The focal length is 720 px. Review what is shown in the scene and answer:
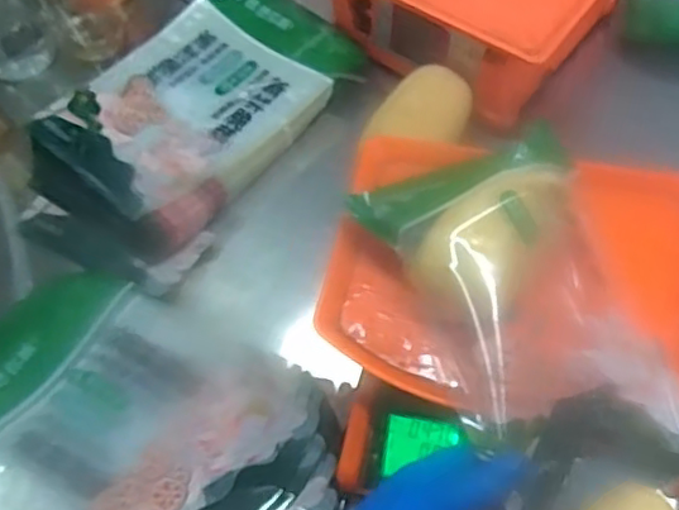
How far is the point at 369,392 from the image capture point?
1.813 ft

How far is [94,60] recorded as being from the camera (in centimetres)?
90.2

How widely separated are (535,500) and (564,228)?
0.184 metres

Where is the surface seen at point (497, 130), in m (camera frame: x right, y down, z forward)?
(0.166, -0.127, 0.738)

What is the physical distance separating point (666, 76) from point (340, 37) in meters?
0.367

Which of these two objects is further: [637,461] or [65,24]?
[65,24]

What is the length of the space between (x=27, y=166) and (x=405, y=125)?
0.406 m

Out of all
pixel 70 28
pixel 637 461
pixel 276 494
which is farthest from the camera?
pixel 70 28

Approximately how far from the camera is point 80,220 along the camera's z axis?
794 mm

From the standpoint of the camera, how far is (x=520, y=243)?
0.485 metres

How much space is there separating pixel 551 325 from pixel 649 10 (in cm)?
48.5

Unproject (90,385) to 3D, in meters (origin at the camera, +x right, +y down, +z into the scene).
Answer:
(-0.208, 0.116, 0.688)

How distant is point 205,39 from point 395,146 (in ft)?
1.040

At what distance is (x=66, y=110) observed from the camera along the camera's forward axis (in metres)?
0.808

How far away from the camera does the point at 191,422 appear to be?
0.651 meters

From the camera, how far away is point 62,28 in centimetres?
90.5

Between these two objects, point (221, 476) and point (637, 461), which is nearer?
point (637, 461)

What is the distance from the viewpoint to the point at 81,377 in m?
0.689

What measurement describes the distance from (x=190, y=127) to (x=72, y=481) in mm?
354

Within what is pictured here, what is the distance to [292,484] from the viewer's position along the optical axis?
0.594m

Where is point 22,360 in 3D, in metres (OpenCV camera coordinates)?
(-0.271, 0.096, 0.714)

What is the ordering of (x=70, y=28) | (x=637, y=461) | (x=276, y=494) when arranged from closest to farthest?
1. (x=637, y=461)
2. (x=276, y=494)
3. (x=70, y=28)

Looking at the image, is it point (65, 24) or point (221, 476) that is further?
point (65, 24)
